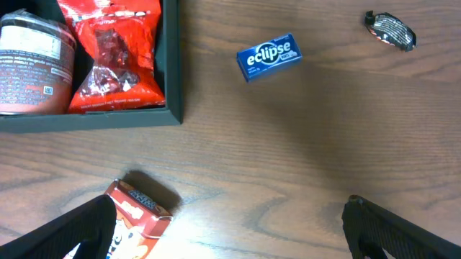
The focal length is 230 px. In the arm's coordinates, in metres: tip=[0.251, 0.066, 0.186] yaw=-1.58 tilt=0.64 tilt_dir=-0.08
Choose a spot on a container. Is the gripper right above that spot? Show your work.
Container: pixel (162, 116)
Where the gripper would land: (220, 189)
Error right in the picture ≈ -0.062 m
Error up in the picture ≈ 0.075 m
Picture right, in the arm's axes = (cos(yaw), sin(yaw)) = (cos(-1.58), sin(-1.58)) = (-0.009, -1.000)
Picture up, in the arm's axes = (-sin(yaw), cos(yaw)) = (1.000, -0.009)
Move = error right × picture right + error up × picture up = -0.062 × (-0.009, -1.000) + 0.075 × (1.000, -0.009) = (0.076, 0.061) m
New position = tip + move = (0.251, 0.066) + (0.076, 0.061) = (0.327, 0.127) m
Length of the move = √(0.076² + 0.061²) = 0.097 m
Lined up (within 0.02 m)? 0.097 ≥ 0.02, so no
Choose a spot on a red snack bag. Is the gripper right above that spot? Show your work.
Red snack bag: pixel (112, 24)
Where the gripper would land: (220, 189)
Error right in the picture ≈ -0.127 m
Error up in the picture ≈ 0.184 m
Picture right, in the arm's axes = (cos(yaw), sin(yaw)) = (cos(-1.58), sin(-1.58)) = (-0.009, -1.000)
Picture up, in the arm's axes = (-sin(yaw), cos(yaw)) = (1.000, -0.009)
Move = error right × picture right + error up × picture up = -0.127 × (-0.009, -1.000) + 0.184 × (1.000, -0.009) = (0.185, 0.125) m
New position = tip + move = (0.251, 0.066) + (0.185, 0.125) = (0.436, 0.191) m
Length of the move = √(0.185² + 0.125²) = 0.223 m
Lined up (within 0.02 m)? 0.223 ≥ 0.02, so no
